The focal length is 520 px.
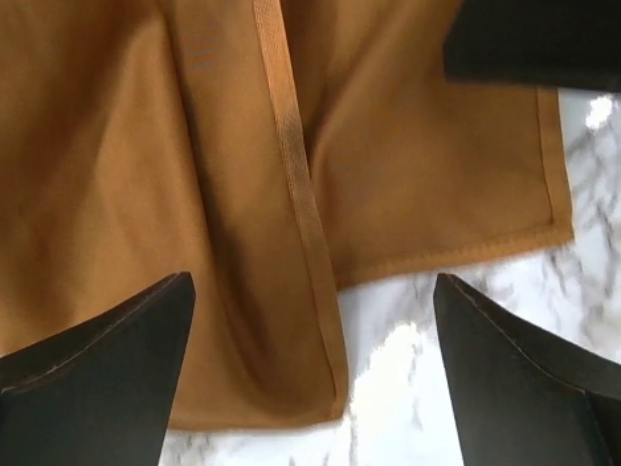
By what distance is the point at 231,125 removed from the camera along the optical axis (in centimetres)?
19.4

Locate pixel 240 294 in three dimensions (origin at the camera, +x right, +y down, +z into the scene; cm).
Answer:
(-2.7, 2.4, 20.2)

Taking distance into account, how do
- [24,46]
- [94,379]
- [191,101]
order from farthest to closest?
[191,101] → [24,46] → [94,379]

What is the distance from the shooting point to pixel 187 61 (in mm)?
188

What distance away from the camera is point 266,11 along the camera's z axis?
0.598ft

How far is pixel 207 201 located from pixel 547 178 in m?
0.13

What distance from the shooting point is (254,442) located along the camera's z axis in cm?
21.3

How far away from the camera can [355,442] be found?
0.21 meters

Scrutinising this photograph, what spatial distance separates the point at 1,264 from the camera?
18.3 centimetres

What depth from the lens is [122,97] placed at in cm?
18.6

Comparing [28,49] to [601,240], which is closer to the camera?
[28,49]

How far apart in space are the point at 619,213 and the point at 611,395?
15.5 centimetres

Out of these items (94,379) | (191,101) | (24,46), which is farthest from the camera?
(191,101)

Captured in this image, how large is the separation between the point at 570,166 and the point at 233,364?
14.6 cm

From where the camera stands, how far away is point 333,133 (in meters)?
0.19

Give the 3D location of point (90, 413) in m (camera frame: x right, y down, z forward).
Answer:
(-0.038, 0.031, 0.091)

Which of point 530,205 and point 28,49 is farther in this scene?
point 530,205

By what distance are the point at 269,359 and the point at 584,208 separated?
0.14 m

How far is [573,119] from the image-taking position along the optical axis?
0.618ft

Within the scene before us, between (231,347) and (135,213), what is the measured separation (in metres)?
0.06

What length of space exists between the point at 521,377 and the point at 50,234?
0.17m

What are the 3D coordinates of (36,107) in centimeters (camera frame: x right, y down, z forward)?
(-9.1, -4.2, 17.5)

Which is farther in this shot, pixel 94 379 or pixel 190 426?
pixel 190 426
